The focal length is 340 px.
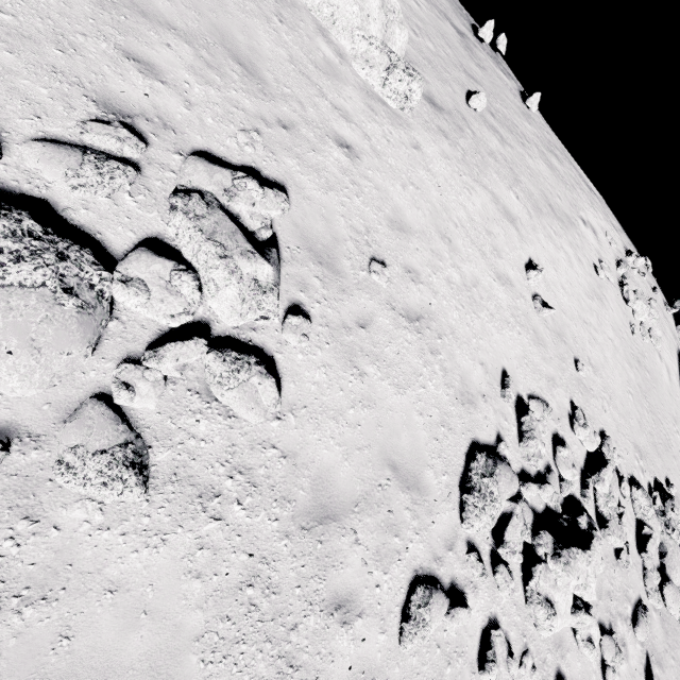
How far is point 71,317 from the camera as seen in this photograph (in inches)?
137

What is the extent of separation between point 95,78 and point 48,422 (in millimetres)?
4626

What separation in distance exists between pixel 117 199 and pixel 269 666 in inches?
229

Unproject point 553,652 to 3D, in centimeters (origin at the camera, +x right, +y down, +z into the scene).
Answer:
(425, 624, 679)

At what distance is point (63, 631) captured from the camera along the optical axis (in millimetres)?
2938

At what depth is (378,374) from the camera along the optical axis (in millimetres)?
6109

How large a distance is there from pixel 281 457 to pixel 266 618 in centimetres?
175

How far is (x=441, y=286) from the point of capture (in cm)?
813

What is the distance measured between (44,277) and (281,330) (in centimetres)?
276

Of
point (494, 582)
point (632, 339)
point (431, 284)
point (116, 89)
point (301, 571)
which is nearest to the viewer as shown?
point (301, 571)

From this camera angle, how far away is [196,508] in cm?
381

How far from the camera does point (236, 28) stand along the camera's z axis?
6699 mm

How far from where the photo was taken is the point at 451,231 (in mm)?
9109

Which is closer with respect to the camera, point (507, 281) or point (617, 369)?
point (507, 281)

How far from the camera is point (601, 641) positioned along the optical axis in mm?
7848

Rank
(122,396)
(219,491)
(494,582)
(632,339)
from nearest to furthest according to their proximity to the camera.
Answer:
(122,396)
(219,491)
(494,582)
(632,339)

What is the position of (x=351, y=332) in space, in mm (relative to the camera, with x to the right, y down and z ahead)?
(198, -141, 6023)

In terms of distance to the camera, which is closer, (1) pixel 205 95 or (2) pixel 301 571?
(2) pixel 301 571

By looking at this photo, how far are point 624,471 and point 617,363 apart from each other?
4.51 meters

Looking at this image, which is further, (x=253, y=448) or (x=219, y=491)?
(x=253, y=448)

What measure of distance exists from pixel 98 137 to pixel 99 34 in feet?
6.56

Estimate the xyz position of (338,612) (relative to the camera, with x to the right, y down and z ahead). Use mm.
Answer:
(-21, 3538, 4414)

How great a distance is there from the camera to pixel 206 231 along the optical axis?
4391 millimetres
